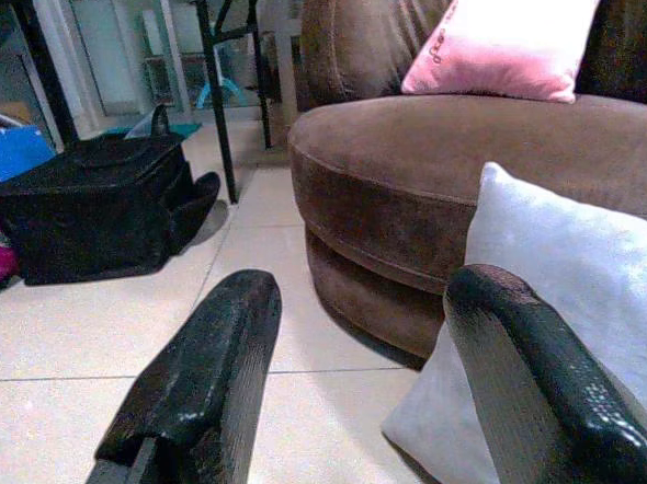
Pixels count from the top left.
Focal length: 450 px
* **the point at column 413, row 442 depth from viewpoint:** 59.1 cm
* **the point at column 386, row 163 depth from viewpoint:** 61.4 cm
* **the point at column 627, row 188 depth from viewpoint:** 49.8 cm
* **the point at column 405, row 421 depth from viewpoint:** 60.9 cm
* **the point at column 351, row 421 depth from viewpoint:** 68.1 cm
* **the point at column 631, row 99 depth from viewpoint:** 83.5 cm
